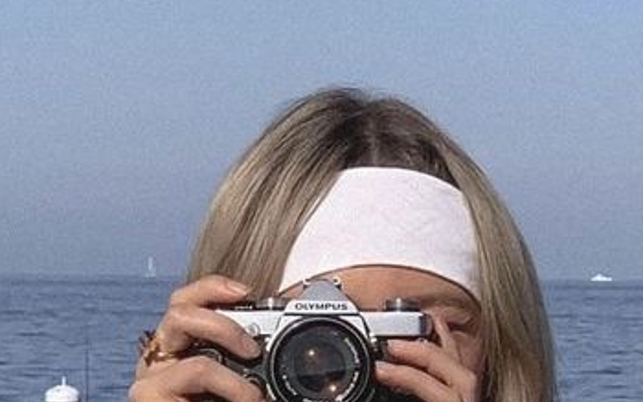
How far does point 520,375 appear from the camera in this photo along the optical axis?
2429 mm

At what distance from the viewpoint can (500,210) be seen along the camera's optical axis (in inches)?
97.0

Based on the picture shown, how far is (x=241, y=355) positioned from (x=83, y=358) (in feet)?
183

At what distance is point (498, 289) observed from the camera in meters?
2.41

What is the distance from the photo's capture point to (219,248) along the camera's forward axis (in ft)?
8.27

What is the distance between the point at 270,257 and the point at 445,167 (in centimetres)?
21

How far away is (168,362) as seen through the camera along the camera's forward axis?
2.44 metres

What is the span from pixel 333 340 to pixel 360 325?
0.12 feet

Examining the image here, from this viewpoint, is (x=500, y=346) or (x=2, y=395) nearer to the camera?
(x=500, y=346)

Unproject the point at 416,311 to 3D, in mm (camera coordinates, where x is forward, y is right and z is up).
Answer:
(2369, 96, -112)

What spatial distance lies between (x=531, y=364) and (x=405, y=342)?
6.3 inches

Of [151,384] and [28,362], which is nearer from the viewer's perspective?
[151,384]

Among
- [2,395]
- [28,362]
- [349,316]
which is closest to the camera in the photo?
[349,316]

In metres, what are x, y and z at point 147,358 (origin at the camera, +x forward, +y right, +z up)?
(2.48, -0.18, -0.17)

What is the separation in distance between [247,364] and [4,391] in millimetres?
42516

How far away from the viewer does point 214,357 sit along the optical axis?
2.41 m

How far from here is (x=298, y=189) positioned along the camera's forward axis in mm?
2460

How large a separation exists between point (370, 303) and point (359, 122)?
0.23 meters

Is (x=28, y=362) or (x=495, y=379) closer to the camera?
(x=495, y=379)

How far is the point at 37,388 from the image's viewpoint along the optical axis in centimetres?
4521

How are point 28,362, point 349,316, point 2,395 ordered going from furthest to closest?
point 28,362 > point 2,395 > point 349,316

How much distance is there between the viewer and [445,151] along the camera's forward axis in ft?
8.22

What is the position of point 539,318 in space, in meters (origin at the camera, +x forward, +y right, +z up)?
(2.45, 0.23, -0.12)
